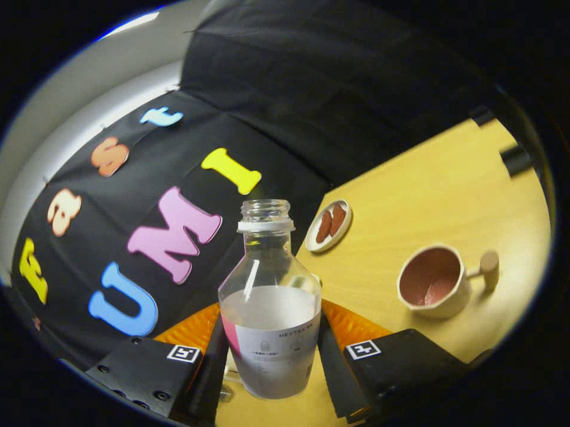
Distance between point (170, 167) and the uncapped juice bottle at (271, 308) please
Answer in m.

0.917

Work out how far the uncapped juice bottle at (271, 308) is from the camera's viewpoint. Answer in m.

0.085

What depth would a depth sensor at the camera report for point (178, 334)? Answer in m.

0.075

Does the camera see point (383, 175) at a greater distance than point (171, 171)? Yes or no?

No

